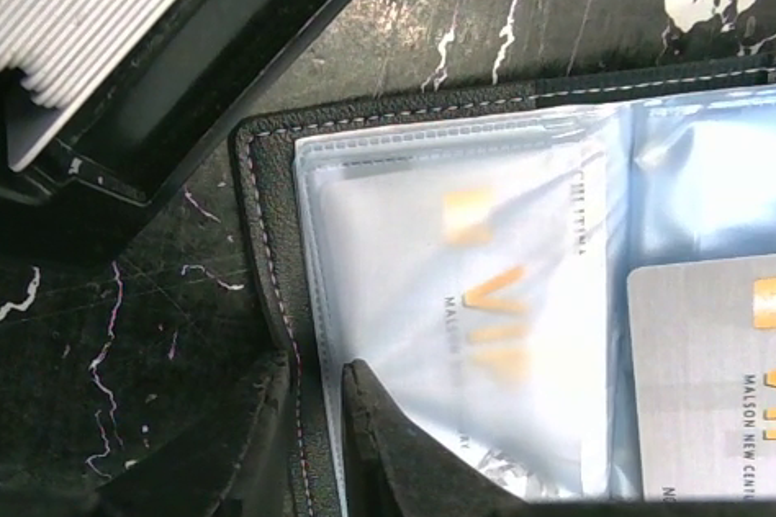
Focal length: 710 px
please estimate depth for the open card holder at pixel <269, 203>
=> 0.141 m.
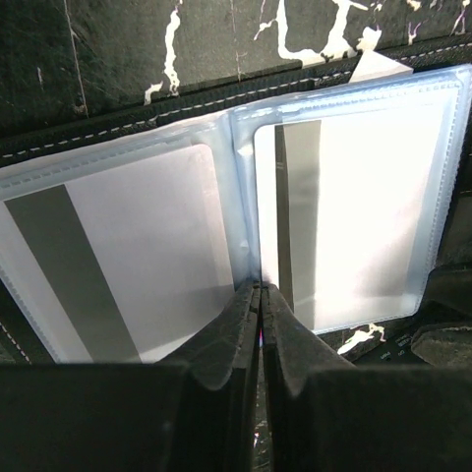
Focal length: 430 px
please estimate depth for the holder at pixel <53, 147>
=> 0.101 m.
